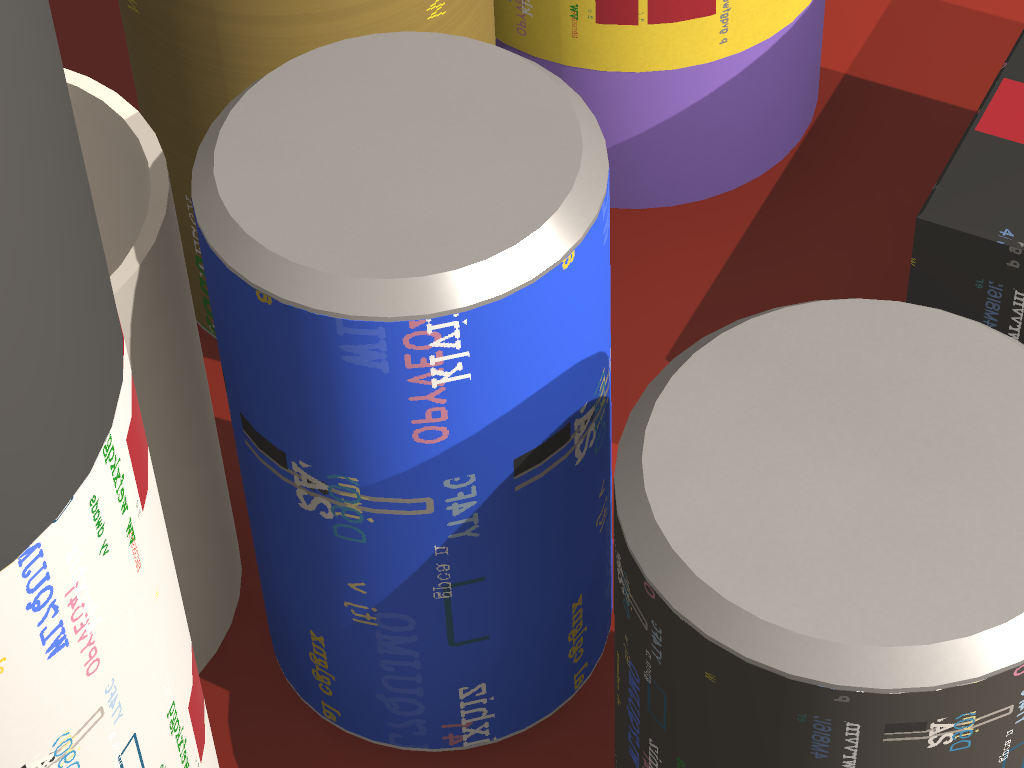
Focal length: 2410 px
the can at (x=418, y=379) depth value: 37 cm
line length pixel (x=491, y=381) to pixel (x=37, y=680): 10 cm
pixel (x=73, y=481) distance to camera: 29 cm
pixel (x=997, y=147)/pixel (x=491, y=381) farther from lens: pixel (x=997, y=147)
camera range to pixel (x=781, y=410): 35 cm
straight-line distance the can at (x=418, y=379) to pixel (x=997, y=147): 13 cm
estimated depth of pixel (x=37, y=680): 30 cm
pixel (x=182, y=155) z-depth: 48 cm
